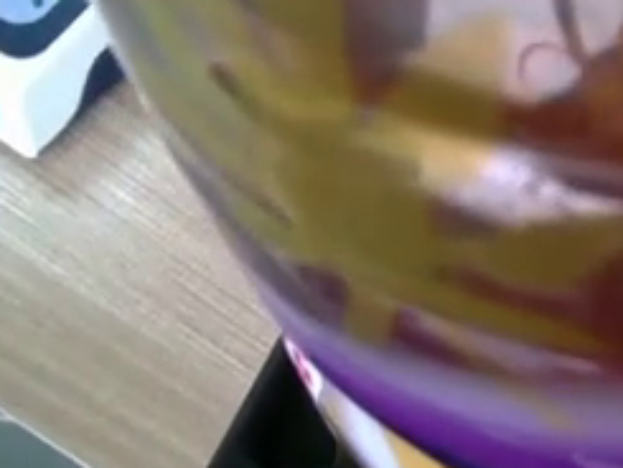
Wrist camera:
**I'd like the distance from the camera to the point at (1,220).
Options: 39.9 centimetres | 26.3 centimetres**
39.9 centimetres

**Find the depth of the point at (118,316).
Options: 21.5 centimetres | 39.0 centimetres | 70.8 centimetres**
39.0 centimetres

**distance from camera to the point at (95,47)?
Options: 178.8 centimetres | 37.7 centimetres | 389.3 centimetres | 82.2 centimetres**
37.7 centimetres

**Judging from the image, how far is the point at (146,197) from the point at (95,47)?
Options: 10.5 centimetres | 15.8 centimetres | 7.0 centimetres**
7.0 centimetres

